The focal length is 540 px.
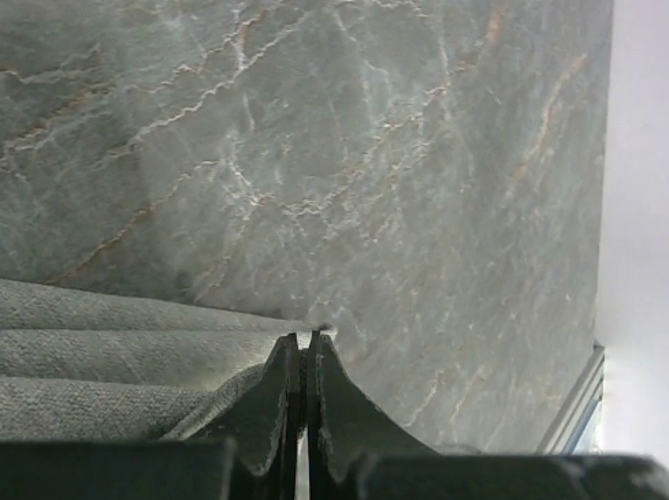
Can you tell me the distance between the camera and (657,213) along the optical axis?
1.850 ft

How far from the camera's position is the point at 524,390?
44.8 centimetres

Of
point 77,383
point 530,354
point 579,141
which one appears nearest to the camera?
point 77,383

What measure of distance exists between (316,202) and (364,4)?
0.270 ft

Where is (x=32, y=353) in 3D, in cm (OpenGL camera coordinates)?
(-7.1, -2.4, -12.1)

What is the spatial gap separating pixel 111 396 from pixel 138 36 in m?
0.095

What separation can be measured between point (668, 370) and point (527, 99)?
439mm

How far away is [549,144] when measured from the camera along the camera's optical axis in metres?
0.415

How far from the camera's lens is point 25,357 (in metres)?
0.120

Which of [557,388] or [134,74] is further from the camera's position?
[557,388]

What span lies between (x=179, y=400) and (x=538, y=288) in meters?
0.361

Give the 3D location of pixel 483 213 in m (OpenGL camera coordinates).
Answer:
(0.091, 0.022, -0.336)

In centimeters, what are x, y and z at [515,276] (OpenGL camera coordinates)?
(13.0, -2.0, -39.2)

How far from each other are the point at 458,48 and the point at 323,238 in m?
0.140

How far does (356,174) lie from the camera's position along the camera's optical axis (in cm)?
22.8

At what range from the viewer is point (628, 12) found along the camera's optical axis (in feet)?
1.702

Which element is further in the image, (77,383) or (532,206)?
(532,206)

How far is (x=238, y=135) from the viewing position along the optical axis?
0.575ft

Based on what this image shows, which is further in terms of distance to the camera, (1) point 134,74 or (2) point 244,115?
(2) point 244,115

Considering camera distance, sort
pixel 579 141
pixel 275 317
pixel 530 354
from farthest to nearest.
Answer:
pixel 579 141, pixel 530 354, pixel 275 317

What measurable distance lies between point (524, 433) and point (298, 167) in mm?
373

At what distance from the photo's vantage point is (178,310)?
15.7 centimetres

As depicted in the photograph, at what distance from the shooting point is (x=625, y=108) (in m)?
0.546
